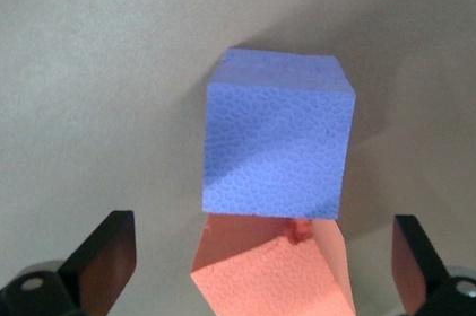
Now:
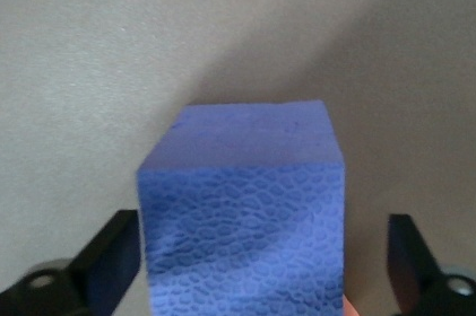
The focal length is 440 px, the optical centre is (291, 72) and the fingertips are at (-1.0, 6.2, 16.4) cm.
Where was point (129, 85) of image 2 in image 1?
[180, 36]
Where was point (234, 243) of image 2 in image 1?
[269, 143]
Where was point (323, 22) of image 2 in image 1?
out of view
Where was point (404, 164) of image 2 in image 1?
[392, 113]
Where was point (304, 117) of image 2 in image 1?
[323, 66]
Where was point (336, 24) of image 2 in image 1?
out of view
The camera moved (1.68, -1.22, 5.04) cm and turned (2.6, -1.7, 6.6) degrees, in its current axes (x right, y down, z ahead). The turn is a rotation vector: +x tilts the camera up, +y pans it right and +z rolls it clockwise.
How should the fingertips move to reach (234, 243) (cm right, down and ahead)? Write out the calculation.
Same point in image 1: (269, 143)
Lens distortion: small
Without the rotation = (269, 143) rotated by (-2.6, 1.7, -6.6) degrees = (291, 165)
Parallax in y = 165 − 243 = -78 px
Pixels from centre = 165 − 72 = 93 px
Depth = (focal length × move down − pixels from centre × move ahead) ÷ parallax = (440 × (-1.22) − 93 × 5.04) ÷ (-78) = (-536.8 − 468.72) ÷ (-78) = -1005.52 ÷ (-78) = 12.9 cm
Right of the camera = (x − centre x) × depth ÷ focal length = (234 − 291) × 12.9 ÷ 440 = -1.7 cm
Down from the camera = (y − centre y) × depth ÷ focal length = (243 − 72) × 12.9 ÷ 440 = 5.0 cm
From the fingertips = (right, down, depth) − fingertips = (-1.7, 5.0, 12.9) − (-1.0, 6.2, 16.4) = (-0.7, -1.2, -3.5) cm
Would closing now pinch that exact spot? maybe
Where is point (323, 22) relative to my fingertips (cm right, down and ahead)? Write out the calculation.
Same point in image 1: out of view, so can't triangulate
Estimated depth ≈ 17.7 cm
Right of the camera = (x − centre x) × depth ÷ focal length = (323 − 291) × 17.7 ÷ 440 = 1.3 cm
Down from the camera = (y − centre y) × depth ÷ focal length = (22 − 72) × 17.7 ÷ 440 = -2.0 cm
From the fingertips = (right, down, depth) − fingertips = (1.3, -2.0, 17.7) − (-1.0, 6.2, 16.4) = (2.3, -8.2, 1.3) cm
Would closing now pinch that exact spot? no
